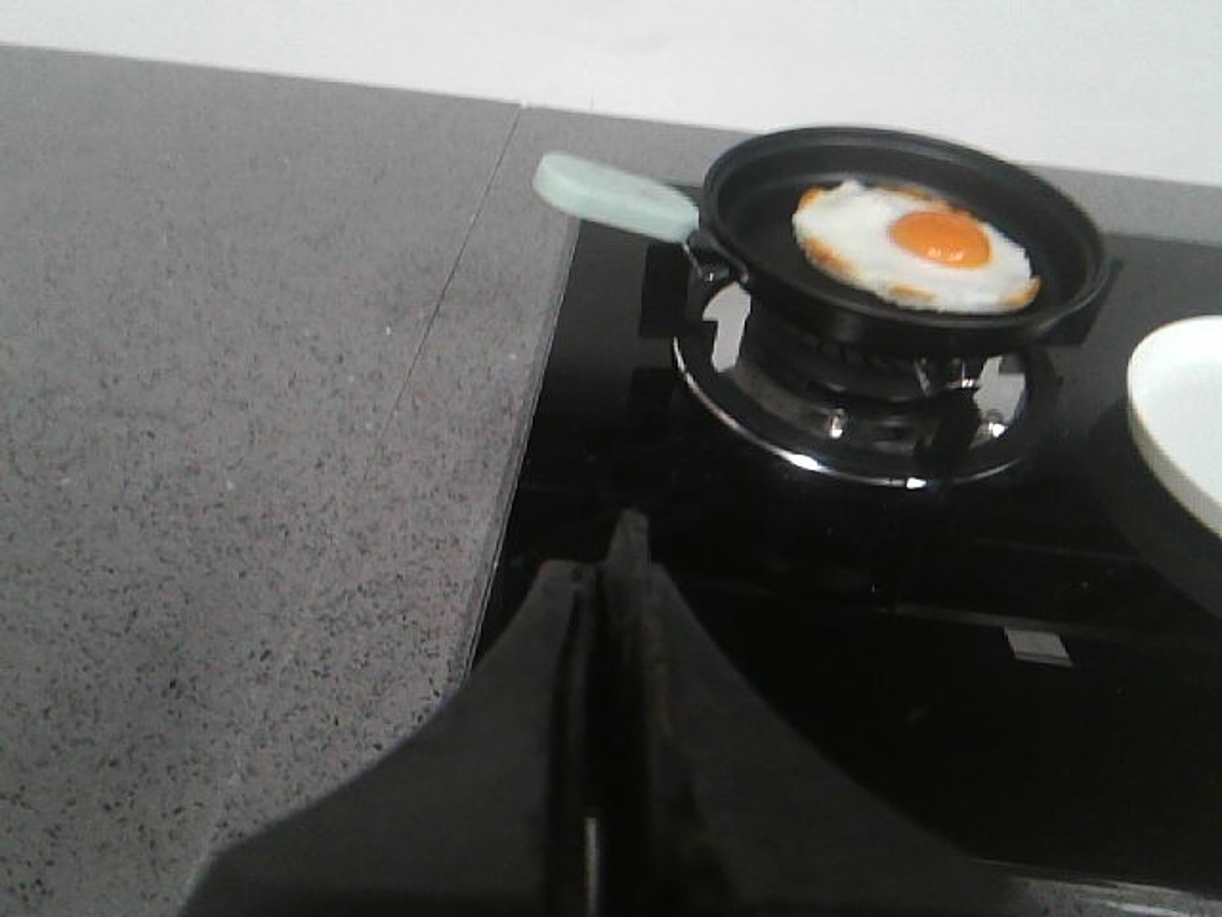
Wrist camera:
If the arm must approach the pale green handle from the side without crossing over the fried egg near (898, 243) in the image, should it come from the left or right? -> left
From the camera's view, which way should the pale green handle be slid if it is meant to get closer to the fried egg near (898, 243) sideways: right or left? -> right
